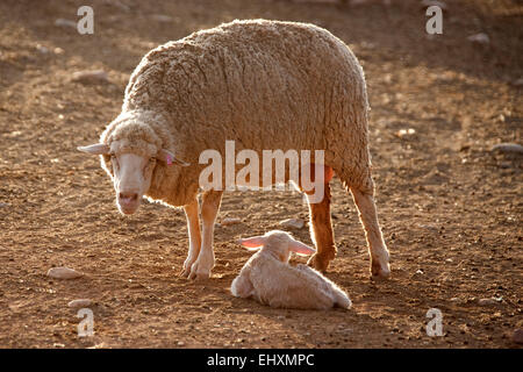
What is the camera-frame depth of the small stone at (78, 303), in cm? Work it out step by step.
Edges: (67, 304), (92, 302)
True span across the view ≈ 19.5 cm
Span in the image = sqrt((92 - 67)^2 + (304 - 302)^2) = 25 px
Focal length ≈ 810 px
Depth = focal length * true span / span in the image = 810 * 19.5 / 25 = 631.8 cm
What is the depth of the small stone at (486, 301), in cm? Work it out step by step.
Edges: (478, 302), (495, 301)
True span across the view ≈ 14.9 cm
Span in the image = sqrt((495 - 478)^2 + (302 - 301)^2) = 17 px
Depth = focal length * true span / span in the image = 810 * 14.9 / 17 = 709.9 cm
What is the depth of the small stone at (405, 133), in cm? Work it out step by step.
Edges: (395, 134), (416, 131)
True span across the view ≈ 33.1 cm
Span in the image = sqrt((416 - 395)^2 + (134 - 131)^2) = 21 px
Depth = focal length * true span / span in the image = 810 * 33.1 / 21 = 1276.7 cm
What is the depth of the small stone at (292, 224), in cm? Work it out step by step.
Edges: (277, 223), (304, 223)
True span across the view ≈ 29.7 cm
Span in the image = 304 - 277 = 27 px
Depth = focal length * true span / span in the image = 810 * 29.7 / 27 = 891.0 cm
